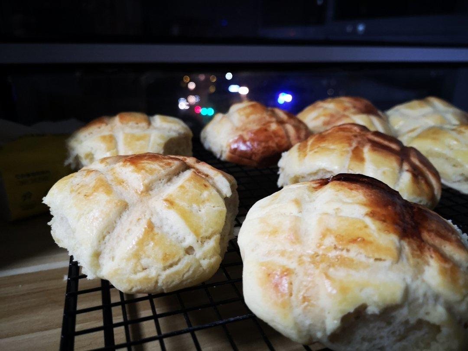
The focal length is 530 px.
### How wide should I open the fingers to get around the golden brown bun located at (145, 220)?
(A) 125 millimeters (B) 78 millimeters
B

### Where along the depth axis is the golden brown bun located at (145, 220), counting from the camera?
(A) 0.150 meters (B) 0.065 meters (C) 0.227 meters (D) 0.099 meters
C

